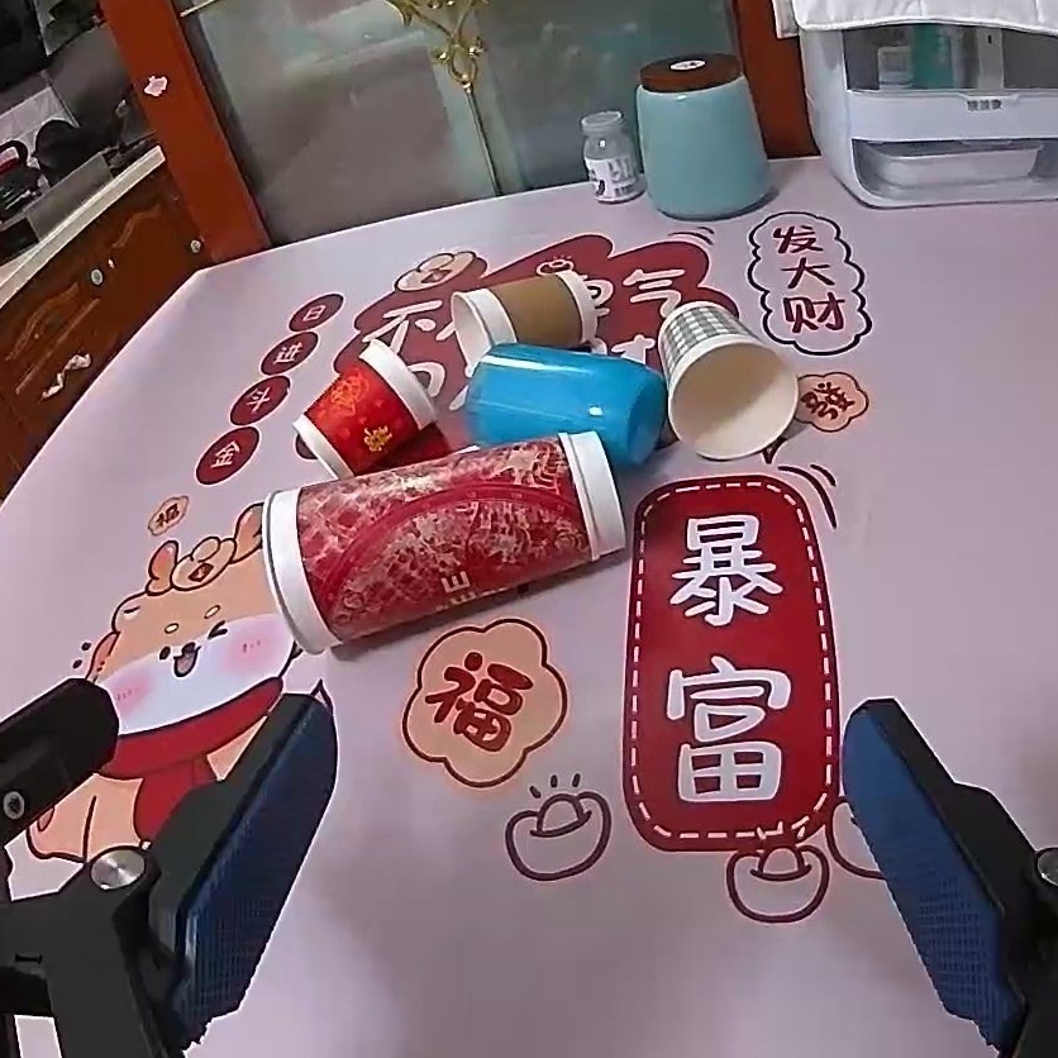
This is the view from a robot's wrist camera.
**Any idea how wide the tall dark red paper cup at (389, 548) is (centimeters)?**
around 7 cm

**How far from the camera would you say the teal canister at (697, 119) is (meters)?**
around 0.61 m

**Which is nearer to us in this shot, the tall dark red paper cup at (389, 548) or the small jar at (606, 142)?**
the tall dark red paper cup

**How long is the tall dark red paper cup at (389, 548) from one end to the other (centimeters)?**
around 17 cm

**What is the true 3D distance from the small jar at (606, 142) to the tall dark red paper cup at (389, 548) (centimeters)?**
around 52 cm

